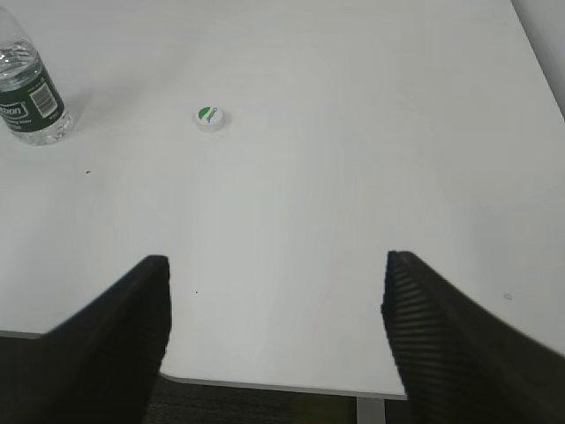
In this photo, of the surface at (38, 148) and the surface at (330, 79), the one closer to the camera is the surface at (38, 148).
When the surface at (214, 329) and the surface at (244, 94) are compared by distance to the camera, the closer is the surface at (214, 329).
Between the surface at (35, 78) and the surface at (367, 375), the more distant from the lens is the surface at (35, 78).
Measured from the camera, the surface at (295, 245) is 39cm away.
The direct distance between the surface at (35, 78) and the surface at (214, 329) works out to 28cm.
